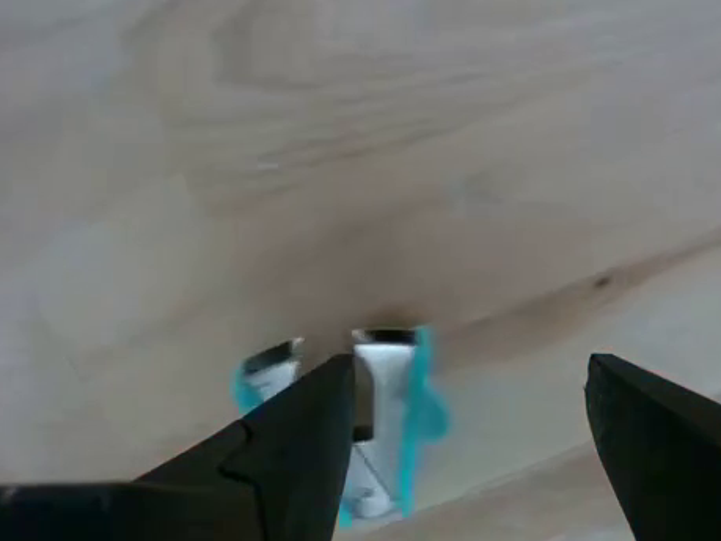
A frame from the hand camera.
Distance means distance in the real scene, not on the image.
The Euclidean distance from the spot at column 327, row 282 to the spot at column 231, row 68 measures 5.3 cm.
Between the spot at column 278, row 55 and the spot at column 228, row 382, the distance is 8.1 cm.
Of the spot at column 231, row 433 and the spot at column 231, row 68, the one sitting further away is the spot at column 231, row 68.
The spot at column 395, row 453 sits 13.0 cm from the camera.
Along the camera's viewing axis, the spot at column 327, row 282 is 12.8 cm out.
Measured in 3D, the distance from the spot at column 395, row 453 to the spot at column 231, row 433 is 6.8 cm.
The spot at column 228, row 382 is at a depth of 13.5 cm.
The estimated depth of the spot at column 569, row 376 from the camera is 13.1 cm.
